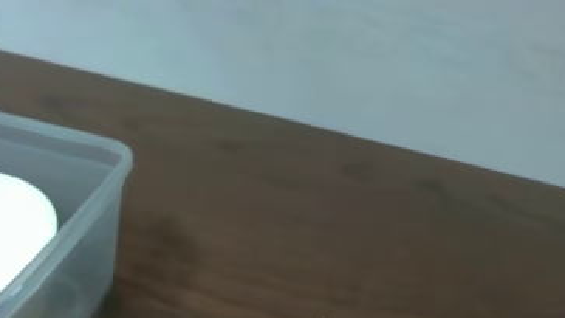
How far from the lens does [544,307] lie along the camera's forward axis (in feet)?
1.28

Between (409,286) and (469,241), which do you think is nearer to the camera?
(409,286)

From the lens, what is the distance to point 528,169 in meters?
0.59

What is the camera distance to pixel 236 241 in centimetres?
39.8

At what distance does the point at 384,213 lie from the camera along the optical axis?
1.561 ft

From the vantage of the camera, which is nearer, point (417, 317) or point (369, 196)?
point (417, 317)

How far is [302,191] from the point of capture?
483 millimetres

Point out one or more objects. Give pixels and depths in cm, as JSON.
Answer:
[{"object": "pale wall", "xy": [435, 22], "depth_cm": 53.4}, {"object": "container", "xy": [102, 239], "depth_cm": 28.9}]

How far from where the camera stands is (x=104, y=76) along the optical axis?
2.082ft

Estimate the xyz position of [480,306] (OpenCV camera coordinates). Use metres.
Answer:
(0.155, 0.115, 0.379)

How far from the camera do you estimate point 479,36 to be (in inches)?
21.04

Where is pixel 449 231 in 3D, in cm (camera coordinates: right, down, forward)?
(15.9, 6.9, 46.5)

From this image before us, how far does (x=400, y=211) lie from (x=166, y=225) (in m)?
0.22

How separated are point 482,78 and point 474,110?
38 millimetres

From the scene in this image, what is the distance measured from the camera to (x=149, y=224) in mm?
399

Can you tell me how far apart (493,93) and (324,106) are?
0.19 meters

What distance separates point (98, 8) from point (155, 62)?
0.09 metres

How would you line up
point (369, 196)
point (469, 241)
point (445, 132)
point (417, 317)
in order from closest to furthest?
1. point (417, 317)
2. point (469, 241)
3. point (369, 196)
4. point (445, 132)
